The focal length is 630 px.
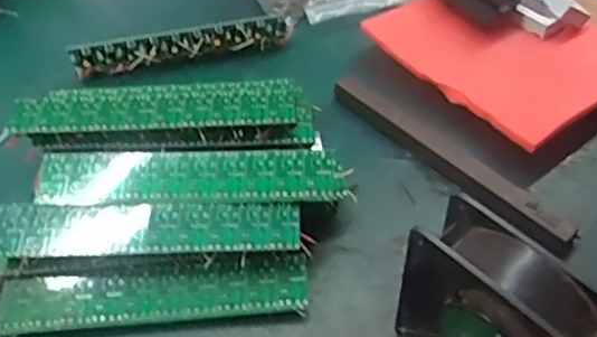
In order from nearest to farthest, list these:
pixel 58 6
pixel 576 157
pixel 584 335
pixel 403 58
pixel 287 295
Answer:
pixel 584 335
pixel 287 295
pixel 576 157
pixel 403 58
pixel 58 6

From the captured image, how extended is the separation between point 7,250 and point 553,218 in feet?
1.241

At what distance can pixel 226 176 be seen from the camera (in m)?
0.446

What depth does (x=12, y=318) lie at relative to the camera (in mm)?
428

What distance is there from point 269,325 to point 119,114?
7.30 inches

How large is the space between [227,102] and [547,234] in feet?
0.832

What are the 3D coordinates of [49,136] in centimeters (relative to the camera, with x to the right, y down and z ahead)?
(-17.8, -2.4, 45.9)

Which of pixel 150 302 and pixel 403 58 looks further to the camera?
pixel 403 58

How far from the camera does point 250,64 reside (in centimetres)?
61.8

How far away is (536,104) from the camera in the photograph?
20.20 inches

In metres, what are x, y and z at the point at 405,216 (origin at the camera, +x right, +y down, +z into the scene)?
(0.082, 0.037, 0.479)

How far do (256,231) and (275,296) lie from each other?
0.045m

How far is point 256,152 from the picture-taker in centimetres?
45.1

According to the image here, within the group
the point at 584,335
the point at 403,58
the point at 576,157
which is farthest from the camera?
the point at 403,58

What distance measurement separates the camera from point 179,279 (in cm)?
43.8

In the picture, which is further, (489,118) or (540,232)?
(489,118)

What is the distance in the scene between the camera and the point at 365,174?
506 millimetres

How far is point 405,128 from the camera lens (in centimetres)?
51.4

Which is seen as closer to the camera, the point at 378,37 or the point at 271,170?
the point at 271,170

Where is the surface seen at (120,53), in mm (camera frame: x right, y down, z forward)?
(-167, -109, 592)

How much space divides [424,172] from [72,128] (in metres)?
0.271

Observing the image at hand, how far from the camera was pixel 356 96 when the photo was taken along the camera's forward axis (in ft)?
1.793

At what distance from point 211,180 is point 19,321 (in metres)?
0.153
